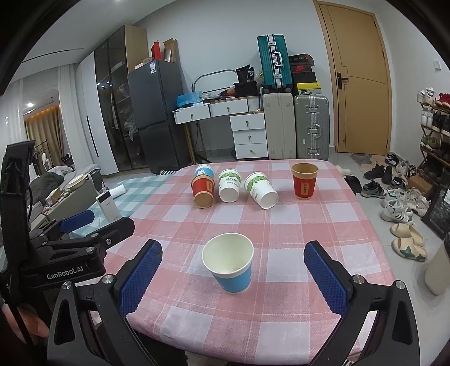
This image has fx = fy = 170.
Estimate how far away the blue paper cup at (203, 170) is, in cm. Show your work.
Actual size ~ 6.6 cm
Edge pixels: (195, 169), (214, 172)
Size in pixels = sqrt((214 - 195)**2 + (172 - 169)**2) = 19 px
Depth = focal length * actual size / size in pixels = 170 * 6.6 / 19 = 59.1 cm
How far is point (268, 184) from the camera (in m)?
0.438
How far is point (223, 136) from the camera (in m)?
2.271
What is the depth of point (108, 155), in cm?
230.0
